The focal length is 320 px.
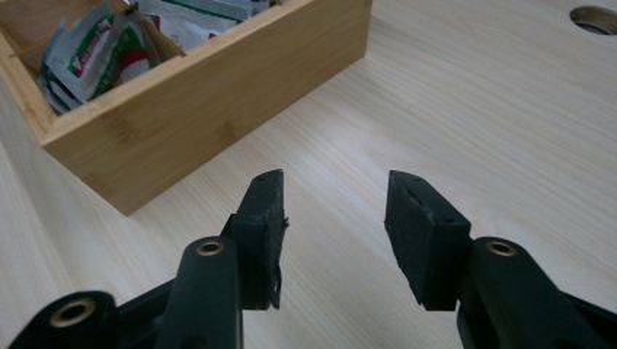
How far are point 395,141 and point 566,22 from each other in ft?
0.77

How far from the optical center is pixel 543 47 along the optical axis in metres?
0.28

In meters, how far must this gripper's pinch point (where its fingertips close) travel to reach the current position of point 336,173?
0.10

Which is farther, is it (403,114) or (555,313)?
(403,114)

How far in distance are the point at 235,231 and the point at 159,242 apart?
144 millimetres

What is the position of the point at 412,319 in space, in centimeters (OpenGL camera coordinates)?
(5.5, -7.6, -16.5)

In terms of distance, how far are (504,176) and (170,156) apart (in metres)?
0.22

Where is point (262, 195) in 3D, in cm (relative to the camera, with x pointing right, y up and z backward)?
(-1.2, -0.6, -8.4)

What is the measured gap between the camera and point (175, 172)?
20.8 cm

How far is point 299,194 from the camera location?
0.680ft

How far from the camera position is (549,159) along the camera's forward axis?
0.22 meters

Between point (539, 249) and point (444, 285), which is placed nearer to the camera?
point (444, 285)

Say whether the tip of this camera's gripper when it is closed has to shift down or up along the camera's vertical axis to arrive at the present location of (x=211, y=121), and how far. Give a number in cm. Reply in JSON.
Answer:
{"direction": "up", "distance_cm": 4.0}

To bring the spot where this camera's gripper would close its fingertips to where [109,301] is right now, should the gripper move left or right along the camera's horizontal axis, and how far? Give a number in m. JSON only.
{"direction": "left", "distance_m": 0.045}

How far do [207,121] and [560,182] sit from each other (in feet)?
0.77

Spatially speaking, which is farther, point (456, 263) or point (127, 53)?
point (127, 53)

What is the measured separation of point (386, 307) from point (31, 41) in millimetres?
305

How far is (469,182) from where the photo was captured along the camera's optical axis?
0.21 m

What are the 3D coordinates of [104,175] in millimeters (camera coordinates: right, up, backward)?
(-111, -1, -171)

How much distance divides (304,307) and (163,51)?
0.560 feet

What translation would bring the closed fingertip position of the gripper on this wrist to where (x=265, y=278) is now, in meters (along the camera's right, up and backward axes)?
(-0.019, -0.018, 0.037)

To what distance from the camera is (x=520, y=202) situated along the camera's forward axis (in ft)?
0.65

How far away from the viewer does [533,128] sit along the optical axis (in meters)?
0.23

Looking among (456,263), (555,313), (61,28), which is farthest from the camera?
(61,28)

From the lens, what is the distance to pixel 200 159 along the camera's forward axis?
21.6 cm

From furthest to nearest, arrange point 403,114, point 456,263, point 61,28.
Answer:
point 403,114 > point 61,28 > point 456,263

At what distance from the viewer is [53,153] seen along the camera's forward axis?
14.6cm
